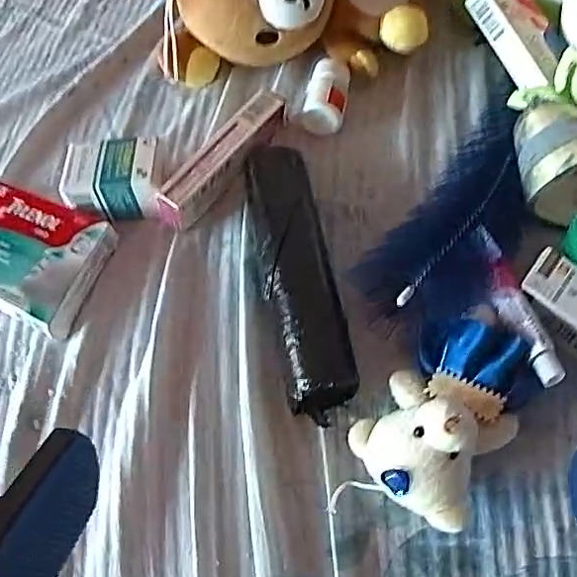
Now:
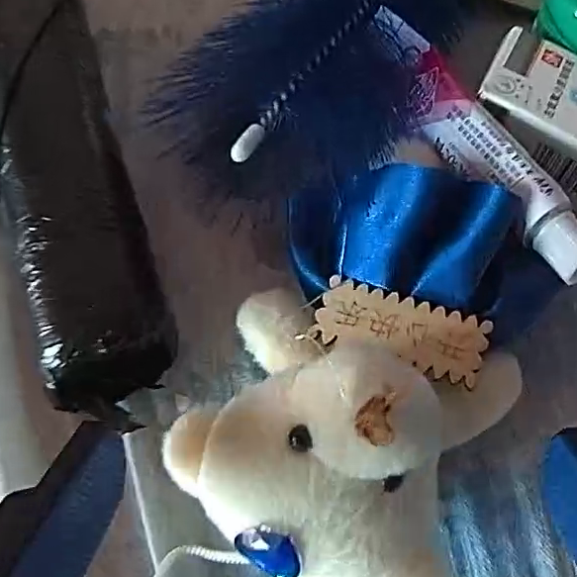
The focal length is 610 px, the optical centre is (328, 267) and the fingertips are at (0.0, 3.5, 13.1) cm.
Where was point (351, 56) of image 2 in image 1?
[460, 253]
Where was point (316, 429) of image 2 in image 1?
[426, 428]
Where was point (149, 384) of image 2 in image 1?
[340, 404]
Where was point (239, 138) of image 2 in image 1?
[401, 293]
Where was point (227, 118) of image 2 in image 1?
[392, 278]
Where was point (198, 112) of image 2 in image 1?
[380, 274]
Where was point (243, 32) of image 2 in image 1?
[406, 231]
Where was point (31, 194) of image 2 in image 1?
[291, 303]
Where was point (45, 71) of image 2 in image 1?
[297, 232]
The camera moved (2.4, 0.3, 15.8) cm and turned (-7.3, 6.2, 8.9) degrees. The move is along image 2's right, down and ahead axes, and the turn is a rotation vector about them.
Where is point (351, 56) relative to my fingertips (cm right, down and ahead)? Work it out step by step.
In image 1: (460, 253)
Lens distortion: too large to triangulate
Depth by eye ≈ 16.6 cm
Right of the camera ≈ 0.7 cm
Down from the camera ≈ -6.0 cm
From the fingertips = (right, down, depth) - fingertips = (0.7, -6.0, 16.6) - (0.0, 3.5, 13.1) = (0.7, -9.5, 3.5) cm
Between the fingers? no
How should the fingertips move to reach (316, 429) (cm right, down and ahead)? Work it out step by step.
In image 1: (426, 428)
Lens distortion: too large to triangulate
Depth by eye ≈ 10.3 cm
Right of the camera = (x - centre x) * depth / focal length = (316 - 328) * 10.3 / 610 = -0.2 cm
Down from the camera = (y - centre y) * depth / focal length = (429 - 267) * 10.3 / 610 = 2.7 cm
From the fingertips = (right, down, depth) - fingertips = (-0.2, 2.7, 10.3) - (0.0, 3.5, 13.1) = (-0.2, -0.8, -2.8) cm
Between the fingers? maybe
